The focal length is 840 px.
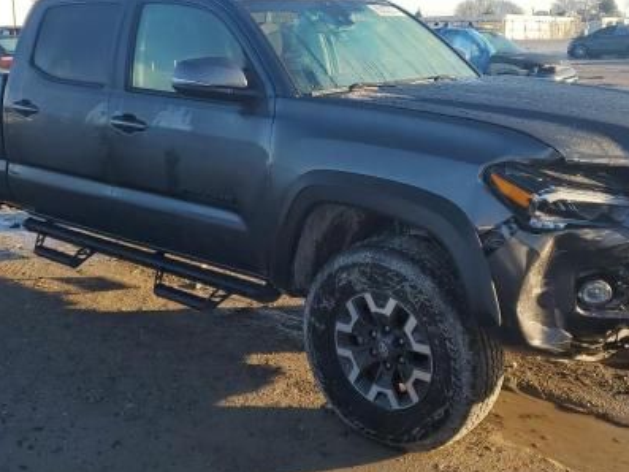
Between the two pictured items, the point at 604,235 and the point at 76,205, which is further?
the point at 76,205

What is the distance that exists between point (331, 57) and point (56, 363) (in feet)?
7.24

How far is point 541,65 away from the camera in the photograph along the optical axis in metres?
16.5

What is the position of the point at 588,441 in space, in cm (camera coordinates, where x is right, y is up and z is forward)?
(120, -90, 374)

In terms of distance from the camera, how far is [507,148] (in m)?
3.16

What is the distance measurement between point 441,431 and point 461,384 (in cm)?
26

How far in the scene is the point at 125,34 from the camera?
15.1ft

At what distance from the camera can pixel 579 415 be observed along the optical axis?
3965 mm

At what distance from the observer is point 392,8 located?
5135 mm

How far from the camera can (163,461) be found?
3.55 m

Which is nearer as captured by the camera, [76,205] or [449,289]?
[449,289]

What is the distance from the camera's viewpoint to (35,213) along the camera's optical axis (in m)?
5.31

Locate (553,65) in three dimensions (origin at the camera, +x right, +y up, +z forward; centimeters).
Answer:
(471, 335, 1640)

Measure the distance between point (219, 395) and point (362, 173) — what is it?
143 centimetres

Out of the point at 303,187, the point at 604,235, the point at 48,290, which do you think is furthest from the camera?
the point at 48,290

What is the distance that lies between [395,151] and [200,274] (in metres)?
1.46

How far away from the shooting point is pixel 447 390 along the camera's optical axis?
11.0 feet

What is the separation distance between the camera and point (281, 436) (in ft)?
12.3

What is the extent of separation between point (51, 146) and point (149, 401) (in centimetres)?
175

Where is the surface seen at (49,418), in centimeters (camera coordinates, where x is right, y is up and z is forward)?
(-123, -85, 391)

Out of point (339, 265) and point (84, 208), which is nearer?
point (339, 265)

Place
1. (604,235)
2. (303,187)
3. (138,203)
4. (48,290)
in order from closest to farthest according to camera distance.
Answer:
(604,235) → (303,187) → (138,203) → (48,290)

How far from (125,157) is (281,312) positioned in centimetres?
149
